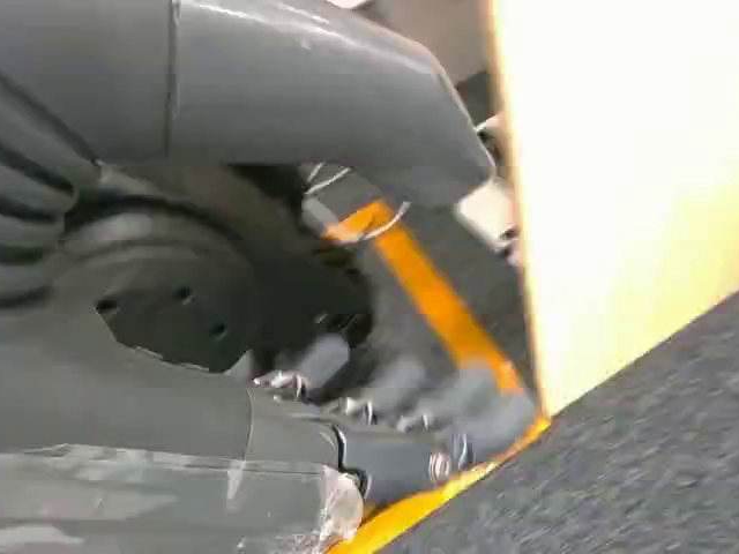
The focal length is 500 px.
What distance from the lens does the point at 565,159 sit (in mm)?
336

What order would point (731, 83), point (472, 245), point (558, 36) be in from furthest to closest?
point (472, 245) > point (731, 83) > point (558, 36)

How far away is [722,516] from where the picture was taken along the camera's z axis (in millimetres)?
514

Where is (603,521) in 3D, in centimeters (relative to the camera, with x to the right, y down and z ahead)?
(26.6, 27.8, 54.5)

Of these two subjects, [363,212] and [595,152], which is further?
[363,212]

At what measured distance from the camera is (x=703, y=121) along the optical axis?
38.0 cm

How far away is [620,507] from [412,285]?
430 mm

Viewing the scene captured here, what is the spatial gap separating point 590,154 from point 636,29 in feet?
0.268

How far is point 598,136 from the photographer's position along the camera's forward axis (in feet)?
1.105

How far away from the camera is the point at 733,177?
45.2cm

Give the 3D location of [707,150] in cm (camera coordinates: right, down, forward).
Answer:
(28.9, -10.8, 40.6)

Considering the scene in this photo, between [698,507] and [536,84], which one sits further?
[698,507]

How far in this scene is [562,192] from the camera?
0.355 metres

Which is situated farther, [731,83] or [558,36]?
[731,83]

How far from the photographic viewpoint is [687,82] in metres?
0.343

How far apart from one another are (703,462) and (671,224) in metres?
0.301

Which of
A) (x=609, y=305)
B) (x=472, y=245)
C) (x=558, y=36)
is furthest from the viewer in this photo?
(x=472, y=245)

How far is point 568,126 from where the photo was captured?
31.8 centimetres

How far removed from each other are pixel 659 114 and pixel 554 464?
1.410 feet

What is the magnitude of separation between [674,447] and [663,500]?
6.6 cm

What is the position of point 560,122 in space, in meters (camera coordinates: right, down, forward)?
(0.123, -0.099, 0.313)

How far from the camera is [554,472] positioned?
592mm

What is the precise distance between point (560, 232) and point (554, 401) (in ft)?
1.001
